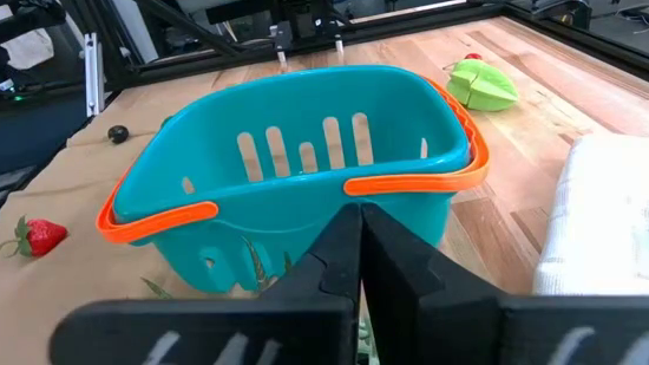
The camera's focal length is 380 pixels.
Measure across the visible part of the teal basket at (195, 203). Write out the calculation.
Physical size ~ 23.1 cm
Edges: (97, 224), (476, 130)
Size in pixels = sqrt((476 - 97)**2 + (224 - 130)**2) = 390 px
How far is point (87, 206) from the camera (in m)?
0.40
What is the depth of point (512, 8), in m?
0.71
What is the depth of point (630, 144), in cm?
28.9
